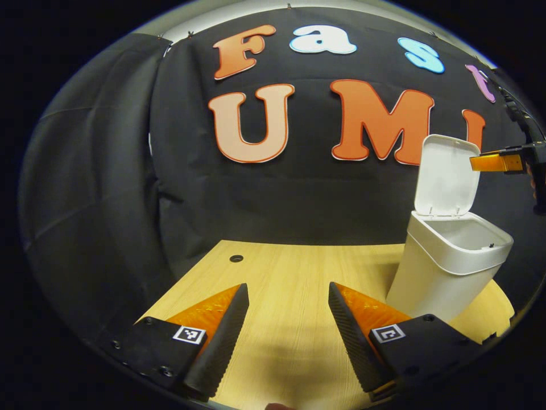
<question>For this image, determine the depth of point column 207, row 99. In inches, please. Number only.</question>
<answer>21.7</answer>
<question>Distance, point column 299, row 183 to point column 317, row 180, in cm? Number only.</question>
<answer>6.2</answer>
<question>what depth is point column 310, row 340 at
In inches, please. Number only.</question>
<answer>10.8</answer>
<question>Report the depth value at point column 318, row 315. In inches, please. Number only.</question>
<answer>13.9</answer>
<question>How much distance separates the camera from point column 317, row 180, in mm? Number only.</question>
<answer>591</answer>
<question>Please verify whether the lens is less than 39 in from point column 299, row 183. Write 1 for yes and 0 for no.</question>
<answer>1</answer>
